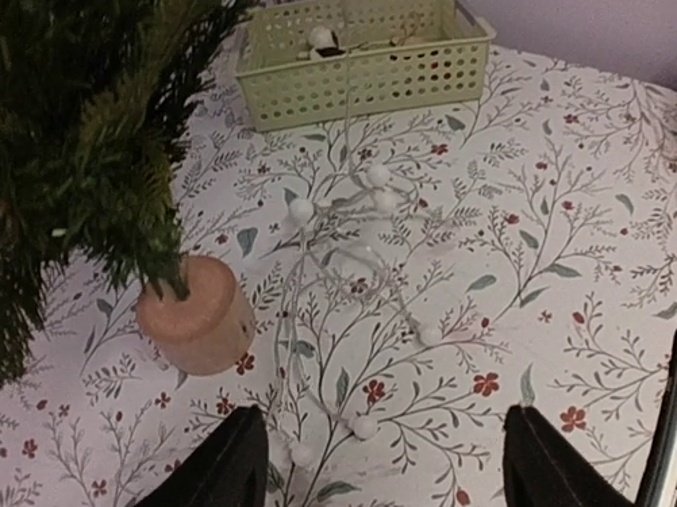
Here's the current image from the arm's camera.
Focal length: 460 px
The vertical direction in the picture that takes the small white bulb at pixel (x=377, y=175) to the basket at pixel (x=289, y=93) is up.
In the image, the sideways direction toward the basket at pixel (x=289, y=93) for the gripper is left.
